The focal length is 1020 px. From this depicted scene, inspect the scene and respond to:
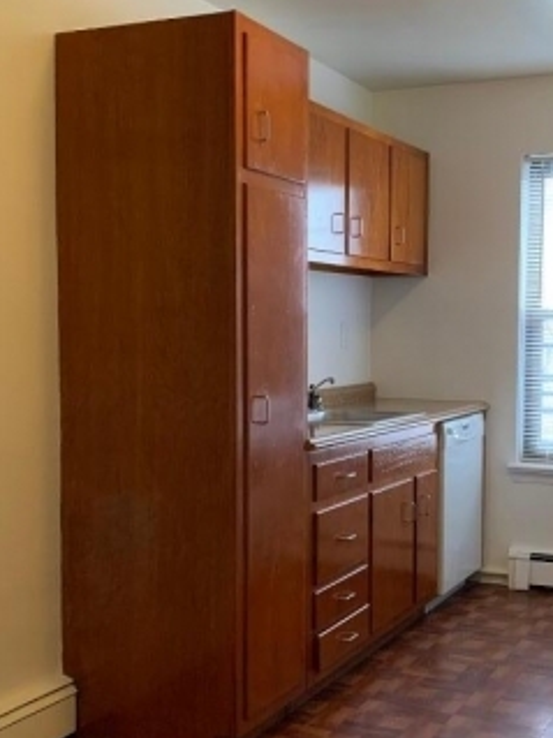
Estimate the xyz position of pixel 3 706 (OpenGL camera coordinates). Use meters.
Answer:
(-0.76, -0.95, -2.89)

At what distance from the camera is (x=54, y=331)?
308 centimetres

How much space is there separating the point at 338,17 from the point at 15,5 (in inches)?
55.6

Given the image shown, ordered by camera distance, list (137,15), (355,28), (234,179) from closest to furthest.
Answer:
(234,179) → (137,15) → (355,28)

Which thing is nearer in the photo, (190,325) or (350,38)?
(190,325)

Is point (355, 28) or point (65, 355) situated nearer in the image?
point (65, 355)

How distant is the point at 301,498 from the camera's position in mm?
3223

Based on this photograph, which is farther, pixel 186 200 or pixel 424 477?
pixel 424 477

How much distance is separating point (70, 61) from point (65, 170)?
31 centimetres

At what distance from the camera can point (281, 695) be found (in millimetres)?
3147

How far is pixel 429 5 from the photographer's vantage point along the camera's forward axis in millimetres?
3733

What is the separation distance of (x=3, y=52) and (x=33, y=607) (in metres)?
1.58

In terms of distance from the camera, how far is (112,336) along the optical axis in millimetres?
3008

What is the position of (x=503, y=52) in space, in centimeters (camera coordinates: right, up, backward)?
(97, 136, -436)

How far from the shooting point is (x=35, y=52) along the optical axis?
2998 mm

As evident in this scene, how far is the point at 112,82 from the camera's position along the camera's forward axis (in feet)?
9.77

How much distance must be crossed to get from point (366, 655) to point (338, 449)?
3.00ft

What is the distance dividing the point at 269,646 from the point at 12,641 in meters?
0.74

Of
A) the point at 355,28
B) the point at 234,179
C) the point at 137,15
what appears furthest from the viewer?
the point at 355,28

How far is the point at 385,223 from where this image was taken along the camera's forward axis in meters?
4.56

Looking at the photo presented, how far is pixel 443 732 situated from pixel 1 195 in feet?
6.81

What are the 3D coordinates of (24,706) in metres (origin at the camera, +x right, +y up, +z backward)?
(-0.72, -0.97, -2.94)

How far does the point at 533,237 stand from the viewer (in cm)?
490
